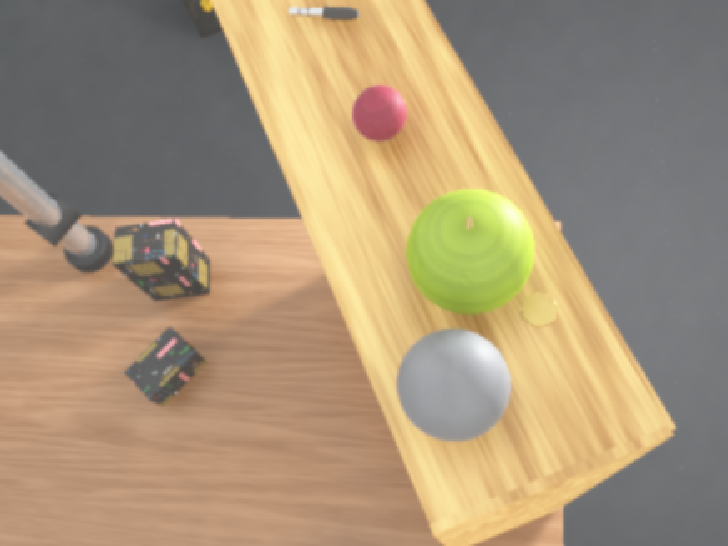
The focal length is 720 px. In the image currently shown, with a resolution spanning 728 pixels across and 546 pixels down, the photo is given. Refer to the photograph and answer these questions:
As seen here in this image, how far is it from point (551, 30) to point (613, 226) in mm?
674

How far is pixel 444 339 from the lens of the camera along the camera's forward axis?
1.358 ft

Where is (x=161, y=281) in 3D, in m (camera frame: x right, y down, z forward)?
(-0.325, 0.013, 1.131)

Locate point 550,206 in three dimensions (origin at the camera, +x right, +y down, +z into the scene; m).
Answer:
(0.512, -0.184, 2.025)

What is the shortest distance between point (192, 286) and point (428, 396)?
2.701 ft

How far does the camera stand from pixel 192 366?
112.2 cm

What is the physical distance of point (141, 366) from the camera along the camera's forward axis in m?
1.104

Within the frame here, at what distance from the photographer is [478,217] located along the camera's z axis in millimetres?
426

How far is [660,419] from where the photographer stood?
1.443ft

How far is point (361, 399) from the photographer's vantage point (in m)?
1.096

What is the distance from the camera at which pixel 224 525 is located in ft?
3.448

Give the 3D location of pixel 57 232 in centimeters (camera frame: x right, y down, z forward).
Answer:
(-48.6, -6.4, 111.6)

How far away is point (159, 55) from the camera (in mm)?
2424

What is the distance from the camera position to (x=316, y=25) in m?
0.590
